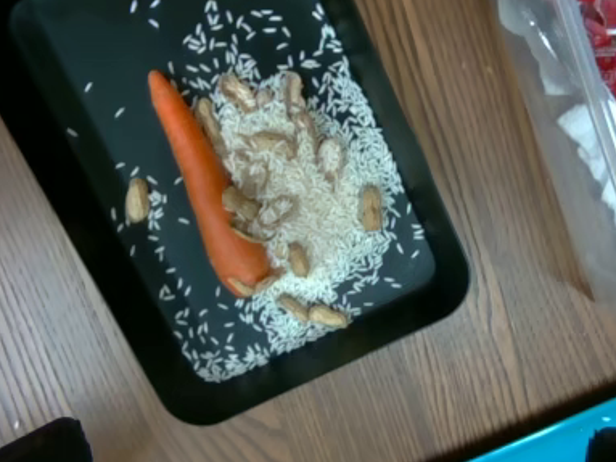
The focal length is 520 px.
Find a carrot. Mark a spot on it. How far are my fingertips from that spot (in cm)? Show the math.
Where the fingertips would meet: at (335, 449), depth ≈ 9.5 cm
Carrot: at (238, 261), depth ≈ 30.4 cm
Forward = object depth − fingertip depth = 30.4 − 9.5 = 20.9 cm
Right of the fingertips ≈ -5.8 cm
Down from the fingertips ≈ -3.5 cm
Straight-line distance = √(forward² + right² + down²) = √(20.9² + (-5.8)² + (-3.5)²) = 22.0 cm
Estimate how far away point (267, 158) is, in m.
0.30
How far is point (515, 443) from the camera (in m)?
0.34
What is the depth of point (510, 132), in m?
0.32
